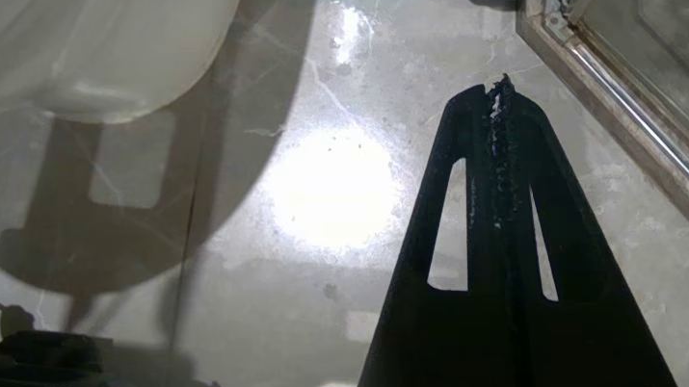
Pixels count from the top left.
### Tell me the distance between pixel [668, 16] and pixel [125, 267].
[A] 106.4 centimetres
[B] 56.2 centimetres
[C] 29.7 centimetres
B

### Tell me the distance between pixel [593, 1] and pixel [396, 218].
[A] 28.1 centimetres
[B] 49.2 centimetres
A

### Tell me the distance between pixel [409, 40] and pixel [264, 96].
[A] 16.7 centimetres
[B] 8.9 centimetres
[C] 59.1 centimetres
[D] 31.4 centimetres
A

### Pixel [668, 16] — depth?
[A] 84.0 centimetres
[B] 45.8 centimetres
B

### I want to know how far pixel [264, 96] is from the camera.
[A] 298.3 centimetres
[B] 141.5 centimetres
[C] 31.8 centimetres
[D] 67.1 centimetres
D

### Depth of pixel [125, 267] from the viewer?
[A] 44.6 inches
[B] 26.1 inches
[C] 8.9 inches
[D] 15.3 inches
B

